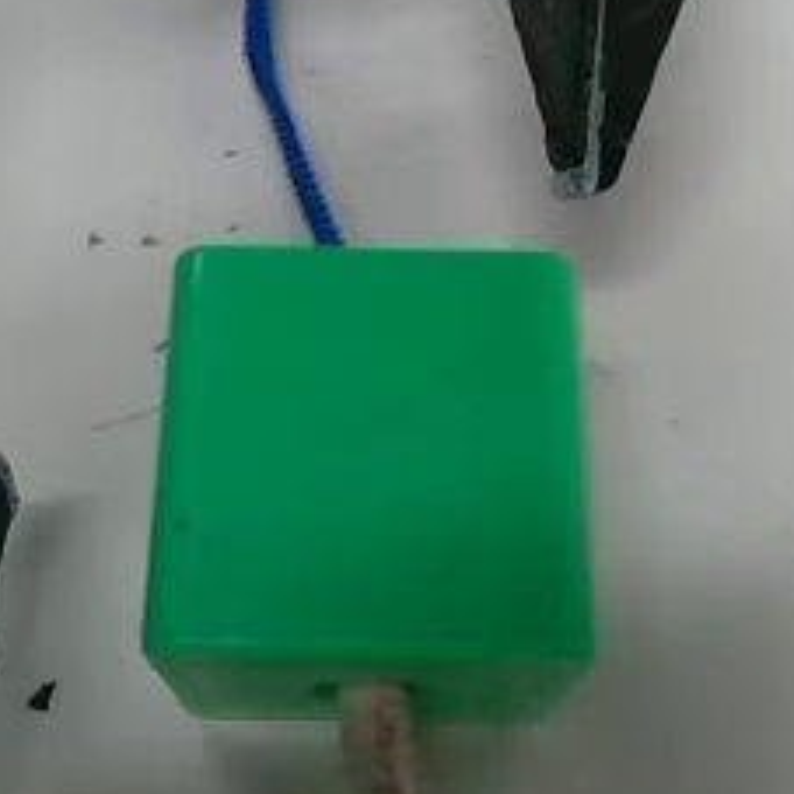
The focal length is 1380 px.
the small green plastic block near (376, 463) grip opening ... 28 mm
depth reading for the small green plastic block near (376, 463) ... 90 mm
